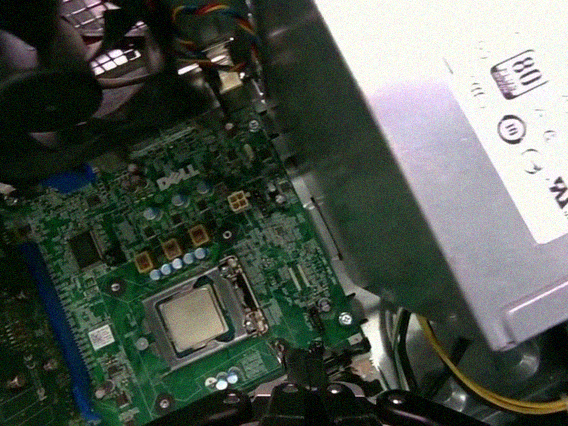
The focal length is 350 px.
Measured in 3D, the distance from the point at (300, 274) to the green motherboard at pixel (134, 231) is 0.106 meters.
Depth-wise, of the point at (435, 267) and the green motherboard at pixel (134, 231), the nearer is the point at (435, 267).
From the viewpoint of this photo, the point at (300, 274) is 0.215 meters away.
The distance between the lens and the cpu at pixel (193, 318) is 0.206 meters.
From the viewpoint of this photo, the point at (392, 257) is 0.114 meters away.
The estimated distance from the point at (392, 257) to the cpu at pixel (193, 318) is 0.135 meters.
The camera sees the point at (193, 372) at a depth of 0.209 meters.
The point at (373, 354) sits 0.218 meters from the camera.
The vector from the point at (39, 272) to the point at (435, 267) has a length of 0.222 meters.
